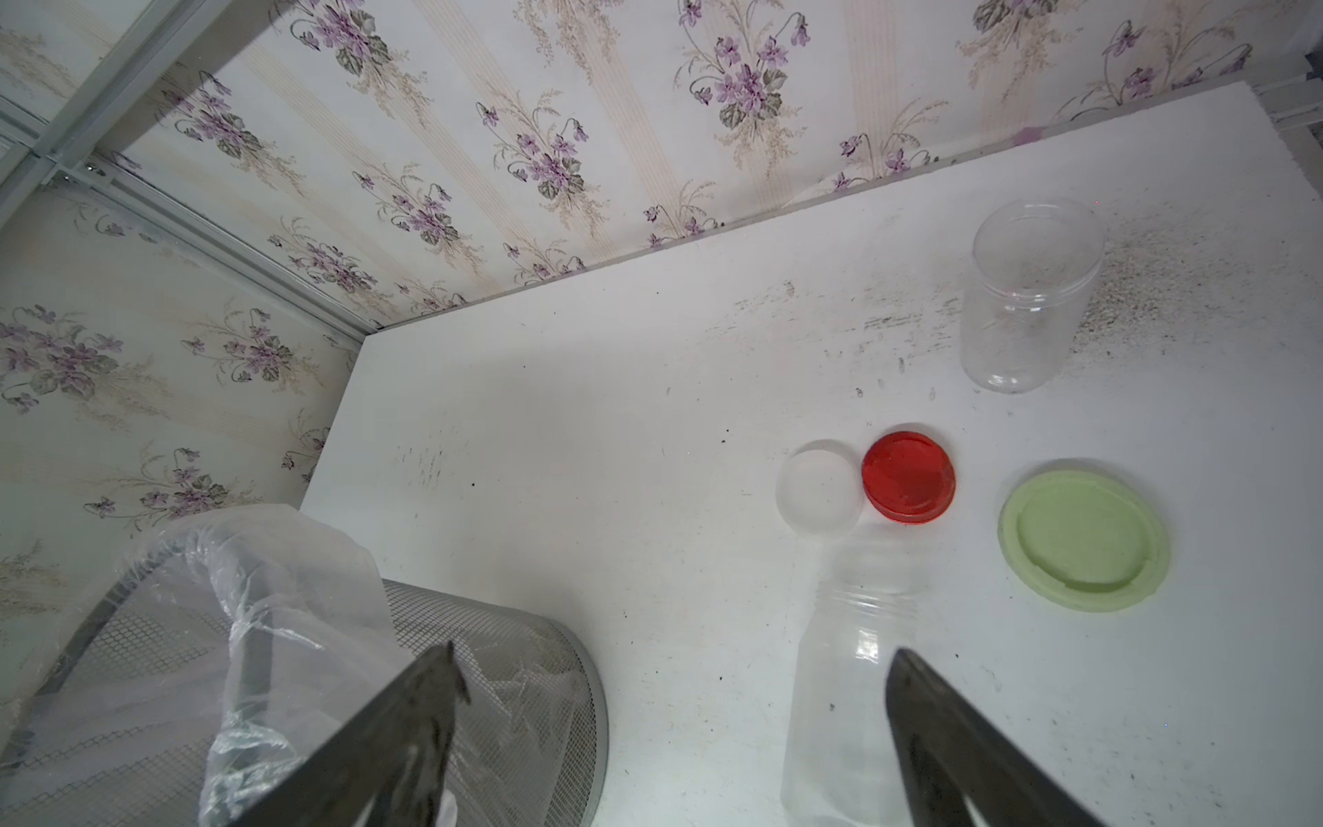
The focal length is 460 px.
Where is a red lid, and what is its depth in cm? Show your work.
Pixel: (907, 463)
Opposite edges: (908, 431), (908, 522)
Size in pixels = 522 - 431 = 91 px
Real size ≈ 6.4 cm
Distance from the camera = focal length × real size / size in pixels = 460 × 6.4 / 91 = 32.4 cm
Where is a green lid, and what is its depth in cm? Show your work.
Pixel: (1086, 549)
Opposite edges: (1054, 601), (1115, 480)
Size in pixels = √((1115 - 1054)² + (601 - 480)²) = 136 px
Real size ≈ 8.2 cm
Distance from the camera = focal length × real size / size in pixels = 460 × 8.2 / 136 = 27.7 cm
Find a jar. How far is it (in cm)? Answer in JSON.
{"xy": [1040, 239], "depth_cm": 26.6}
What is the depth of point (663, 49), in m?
0.440
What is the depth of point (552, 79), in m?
0.471
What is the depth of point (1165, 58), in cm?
39.5
